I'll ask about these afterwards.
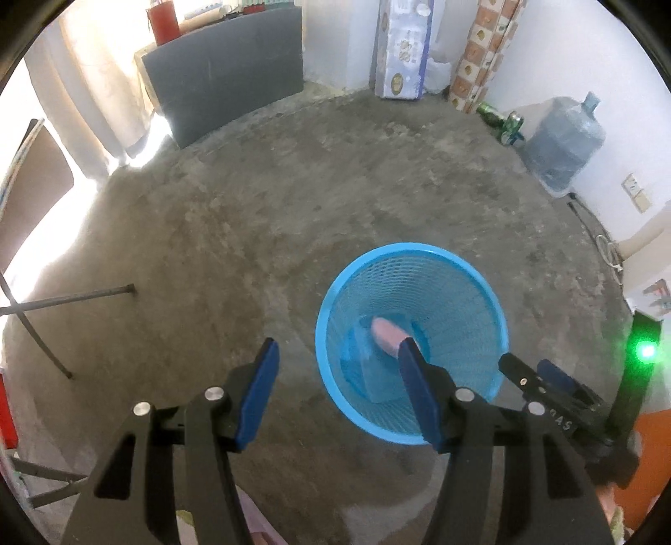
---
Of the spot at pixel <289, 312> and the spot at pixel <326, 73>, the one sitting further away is the spot at pixel <326, 73>.
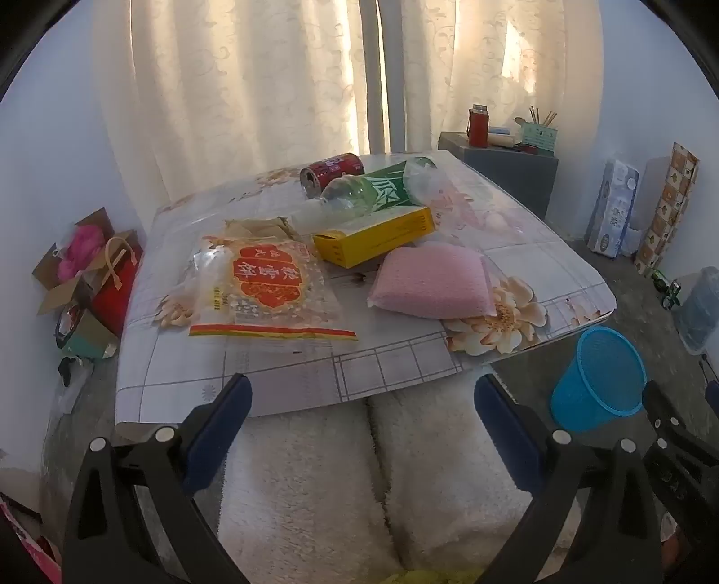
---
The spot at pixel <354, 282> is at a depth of 11.3 in.
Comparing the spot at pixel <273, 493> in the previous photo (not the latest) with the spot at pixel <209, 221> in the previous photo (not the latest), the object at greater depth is the spot at pixel <209, 221> in the previous photo (not the latest).
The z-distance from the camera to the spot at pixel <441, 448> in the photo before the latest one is 2.5 in.
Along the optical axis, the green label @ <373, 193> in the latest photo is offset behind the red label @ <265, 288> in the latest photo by 4.3 in.
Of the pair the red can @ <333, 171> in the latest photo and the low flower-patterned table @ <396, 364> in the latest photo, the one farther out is the red can.
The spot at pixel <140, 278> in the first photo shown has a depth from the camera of 19.7 in.
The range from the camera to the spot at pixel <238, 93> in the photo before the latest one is 26.1 in.
